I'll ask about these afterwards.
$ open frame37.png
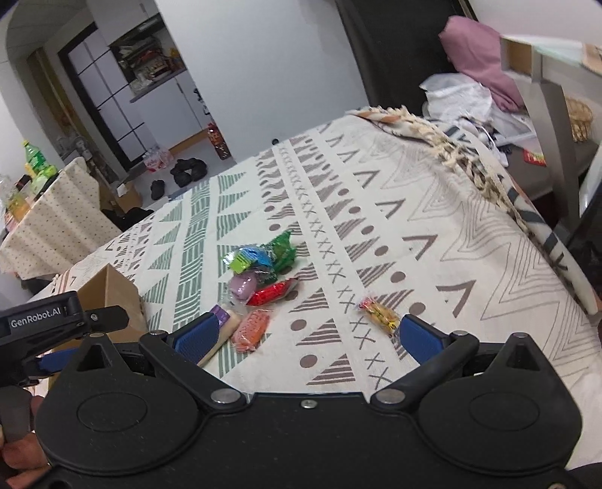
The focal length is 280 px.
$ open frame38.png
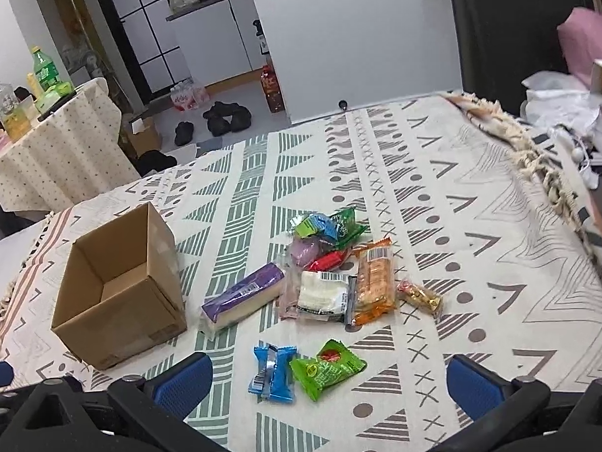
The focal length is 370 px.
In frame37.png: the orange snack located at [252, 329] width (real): 0.029 m.
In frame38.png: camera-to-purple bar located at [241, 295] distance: 0.415 m.
